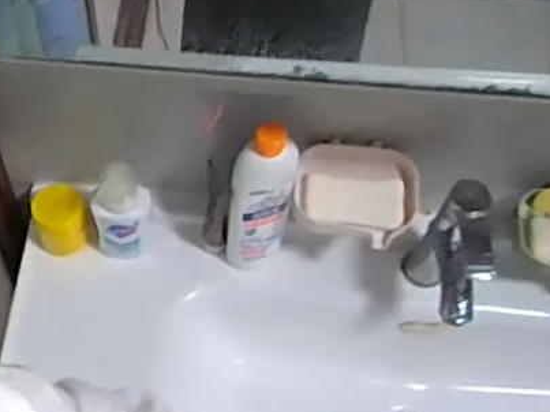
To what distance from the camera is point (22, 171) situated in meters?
0.99

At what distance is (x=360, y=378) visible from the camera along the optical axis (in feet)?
3.38

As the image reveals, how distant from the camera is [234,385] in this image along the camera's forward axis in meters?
1.00

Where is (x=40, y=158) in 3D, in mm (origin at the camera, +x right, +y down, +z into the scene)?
(-306, -62, 987)

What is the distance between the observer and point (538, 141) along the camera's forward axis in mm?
1069

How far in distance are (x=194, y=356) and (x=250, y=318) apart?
86 millimetres

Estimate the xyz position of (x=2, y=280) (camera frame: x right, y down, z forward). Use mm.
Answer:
(-345, 95, 949)

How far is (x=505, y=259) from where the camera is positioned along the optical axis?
0.96 meters

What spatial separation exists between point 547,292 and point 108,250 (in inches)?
20.36

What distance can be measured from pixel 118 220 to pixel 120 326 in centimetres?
15.1

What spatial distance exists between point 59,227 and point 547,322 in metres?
0.59

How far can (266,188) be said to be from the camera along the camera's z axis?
0.83 meters

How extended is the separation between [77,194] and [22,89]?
0.18 m

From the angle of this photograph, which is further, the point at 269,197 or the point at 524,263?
the point at 524,263

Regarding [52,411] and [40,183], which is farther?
[40,183]

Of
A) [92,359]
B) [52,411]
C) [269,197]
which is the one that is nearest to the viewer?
[52,411]

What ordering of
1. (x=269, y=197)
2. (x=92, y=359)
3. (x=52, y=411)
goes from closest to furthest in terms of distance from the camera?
(x=52, y=411)
(x=269, y=197)
(x=92, y=359)

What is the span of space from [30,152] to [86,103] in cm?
10.6

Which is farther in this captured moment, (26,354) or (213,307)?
(213,307)

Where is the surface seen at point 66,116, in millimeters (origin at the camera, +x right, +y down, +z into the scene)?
(-267, -115, 975)

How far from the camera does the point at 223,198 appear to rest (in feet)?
2.85

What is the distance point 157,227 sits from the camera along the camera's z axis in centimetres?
93.7

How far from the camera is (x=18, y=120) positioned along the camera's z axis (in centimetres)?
98.1
